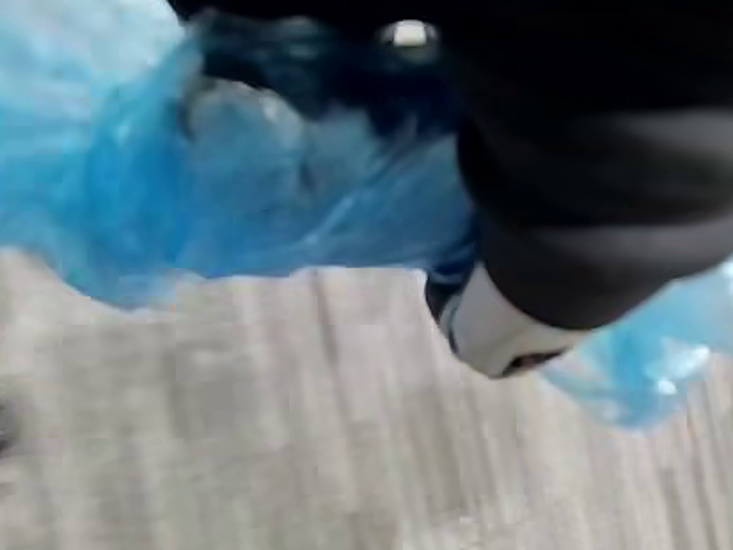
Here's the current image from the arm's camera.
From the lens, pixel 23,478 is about 0.52 m away.
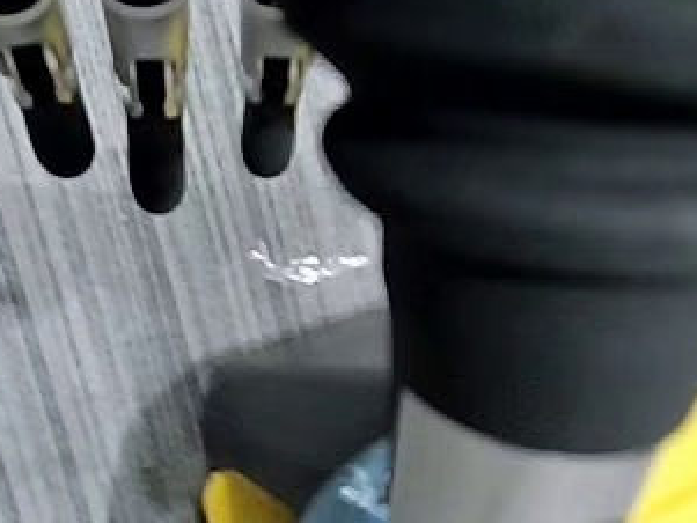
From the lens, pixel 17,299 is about 0.55 m away.
